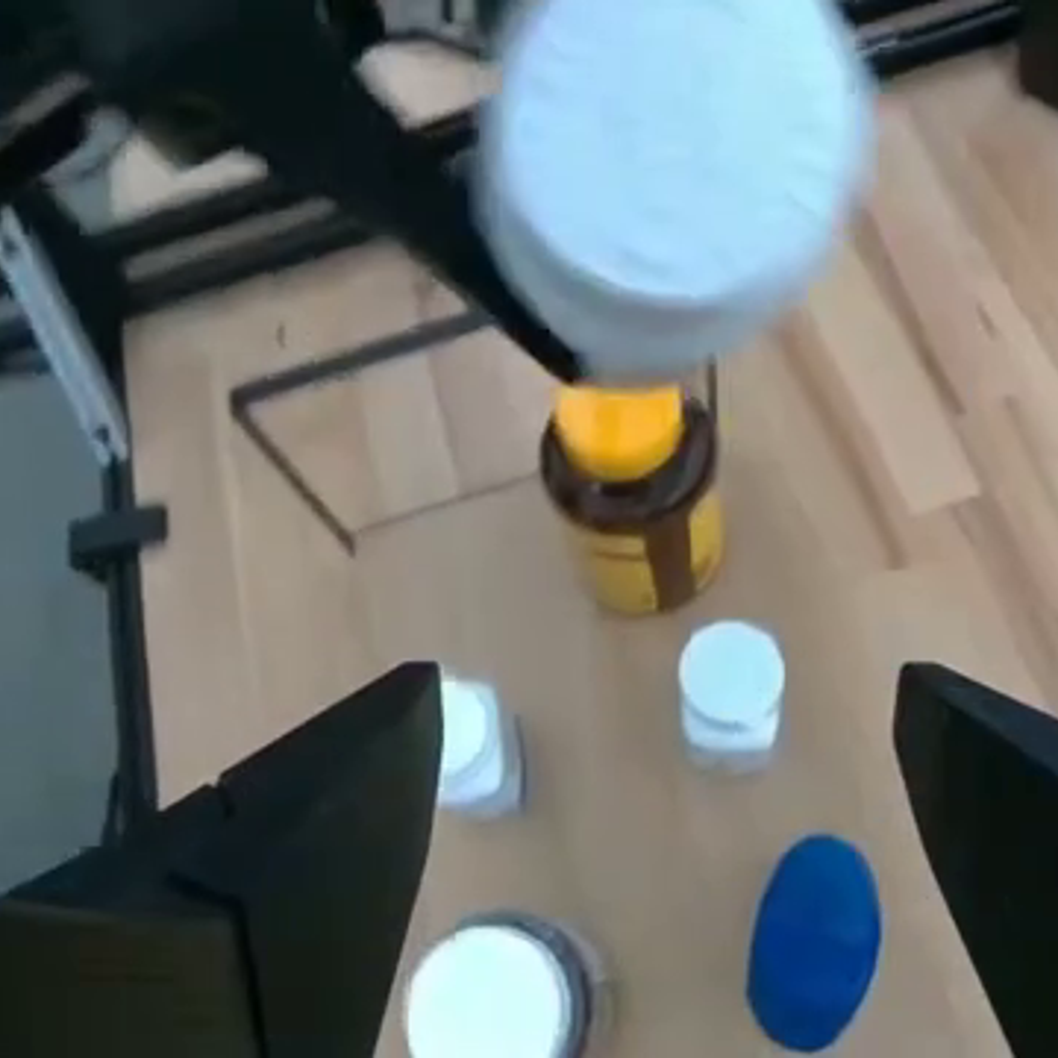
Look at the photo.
In the image, the white-capped bottle near [730, 656] is, relative to the cap near [489, 988], on the right.
In image terms, the vertical direction the white-capped bottle near [730, 656] must move to reach the yellow-lidded jar near [633, 445] is up.
Seen from the camera, the offset of the yellow-lidded jar near [633, 445] from the cap near [489, 988] is 4.7 cm to the right, 17.4 cm up and 5.3 cm forward.
